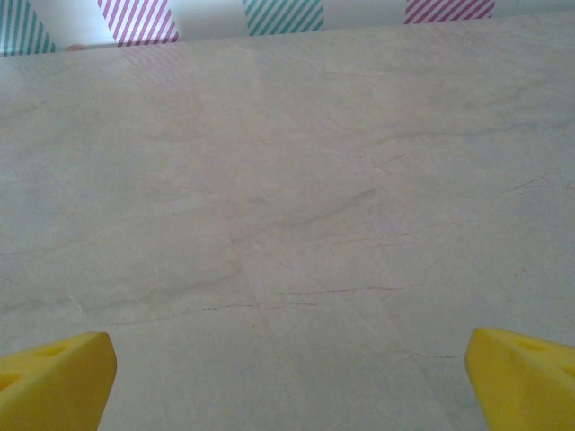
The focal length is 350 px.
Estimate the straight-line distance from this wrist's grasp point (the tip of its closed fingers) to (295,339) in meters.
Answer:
0.08

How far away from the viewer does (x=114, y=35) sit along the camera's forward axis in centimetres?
43.4

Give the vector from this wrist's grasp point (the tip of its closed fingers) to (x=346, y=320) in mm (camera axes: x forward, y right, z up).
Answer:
(79, 29, -15)

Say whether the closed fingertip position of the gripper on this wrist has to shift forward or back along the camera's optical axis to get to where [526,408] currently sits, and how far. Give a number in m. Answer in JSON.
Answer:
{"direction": "back", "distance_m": 0.021}

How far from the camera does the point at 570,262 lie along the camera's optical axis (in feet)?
0.57

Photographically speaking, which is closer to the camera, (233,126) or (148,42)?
(233,126)

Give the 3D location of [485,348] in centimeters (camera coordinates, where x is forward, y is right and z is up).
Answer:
(8.5, 4.9, -3.2)

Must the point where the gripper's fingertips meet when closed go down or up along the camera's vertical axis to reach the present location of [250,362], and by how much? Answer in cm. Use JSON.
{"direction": "down", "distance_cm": 3.3}

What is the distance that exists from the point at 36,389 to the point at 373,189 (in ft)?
0.65

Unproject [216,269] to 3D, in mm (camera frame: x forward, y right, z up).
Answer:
(201, -38, -30)

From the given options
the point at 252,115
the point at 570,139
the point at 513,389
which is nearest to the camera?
the point at 513,389

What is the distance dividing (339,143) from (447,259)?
0.12 m

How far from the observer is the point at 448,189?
0.22 m

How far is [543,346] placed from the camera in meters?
0.08

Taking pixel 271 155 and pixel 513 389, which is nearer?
pixel 513 389

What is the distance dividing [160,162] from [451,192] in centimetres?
20.8

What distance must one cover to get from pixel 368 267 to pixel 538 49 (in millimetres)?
274

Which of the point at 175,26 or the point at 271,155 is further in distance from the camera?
the point at 175,26

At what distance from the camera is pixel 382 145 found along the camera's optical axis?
0.826 ft

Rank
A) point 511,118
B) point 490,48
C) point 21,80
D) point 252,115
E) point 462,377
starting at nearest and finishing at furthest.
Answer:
point 462,377 → point 511,118 → point 252,115 → point 490,48 → point 21,80

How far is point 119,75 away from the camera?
1.253 ft

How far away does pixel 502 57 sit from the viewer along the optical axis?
12.05 inches

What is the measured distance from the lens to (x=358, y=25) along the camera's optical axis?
39.0 centimetres

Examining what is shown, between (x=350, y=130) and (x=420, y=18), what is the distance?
210 millimetres

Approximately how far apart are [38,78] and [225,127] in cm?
27.5

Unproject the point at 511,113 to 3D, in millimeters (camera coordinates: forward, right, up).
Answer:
(256, 167, 76)

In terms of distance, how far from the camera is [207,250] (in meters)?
0.21
